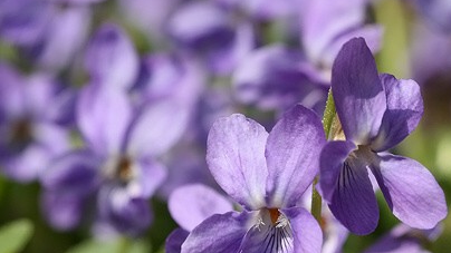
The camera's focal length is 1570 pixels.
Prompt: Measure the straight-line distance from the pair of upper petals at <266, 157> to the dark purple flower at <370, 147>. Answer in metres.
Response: 0.013 metres

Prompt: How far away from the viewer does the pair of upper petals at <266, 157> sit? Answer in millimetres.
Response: 181 millimetres

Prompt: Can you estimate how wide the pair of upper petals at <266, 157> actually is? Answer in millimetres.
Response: 14 millimetres

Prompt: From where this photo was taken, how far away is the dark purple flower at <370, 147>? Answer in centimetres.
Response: 18.6 centimetres

